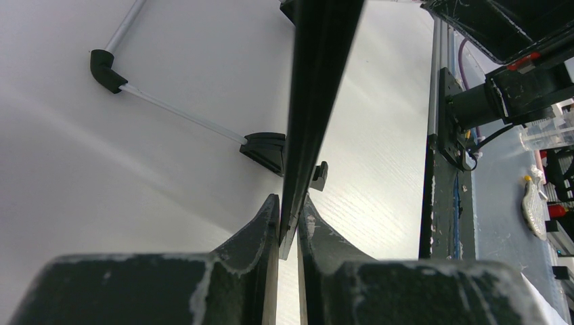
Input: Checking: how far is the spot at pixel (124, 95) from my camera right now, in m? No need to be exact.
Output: About 0.17 m
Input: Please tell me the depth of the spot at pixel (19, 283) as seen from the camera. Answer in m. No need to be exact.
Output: About 0.12 m
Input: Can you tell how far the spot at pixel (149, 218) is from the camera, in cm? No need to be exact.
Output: About 16 cm
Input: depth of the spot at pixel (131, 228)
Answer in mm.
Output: About 154 mm
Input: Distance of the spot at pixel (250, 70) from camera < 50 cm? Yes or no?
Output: Yes
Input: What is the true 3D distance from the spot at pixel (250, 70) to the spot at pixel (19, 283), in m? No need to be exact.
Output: About 0.19 m
